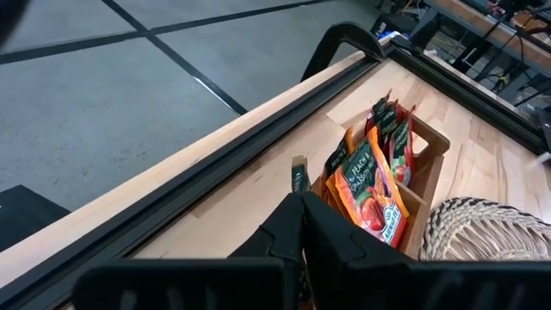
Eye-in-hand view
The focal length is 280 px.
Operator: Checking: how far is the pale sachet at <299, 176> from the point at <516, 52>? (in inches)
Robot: The distance is about 69.1 in.
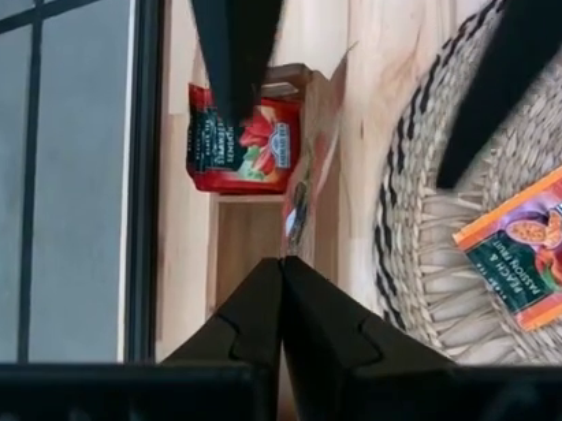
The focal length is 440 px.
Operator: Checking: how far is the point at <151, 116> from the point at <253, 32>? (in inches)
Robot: The distance is about 12.7 in.
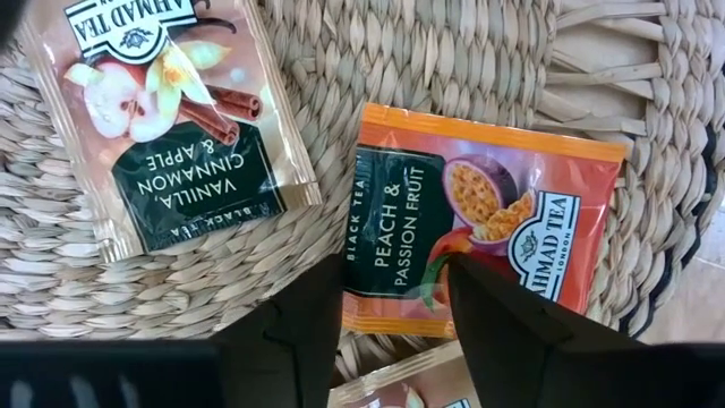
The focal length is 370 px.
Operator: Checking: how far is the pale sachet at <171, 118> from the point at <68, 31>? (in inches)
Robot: The distance is about 1.3 in.
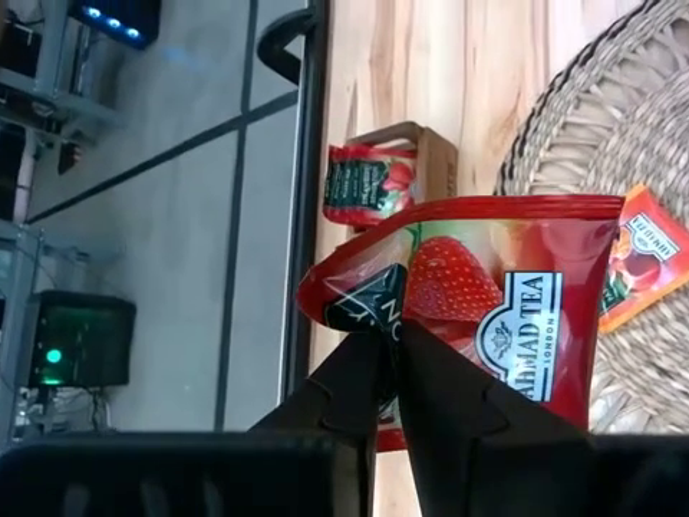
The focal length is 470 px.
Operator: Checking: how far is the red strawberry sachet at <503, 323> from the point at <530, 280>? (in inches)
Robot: The distance is about 0.4 in.
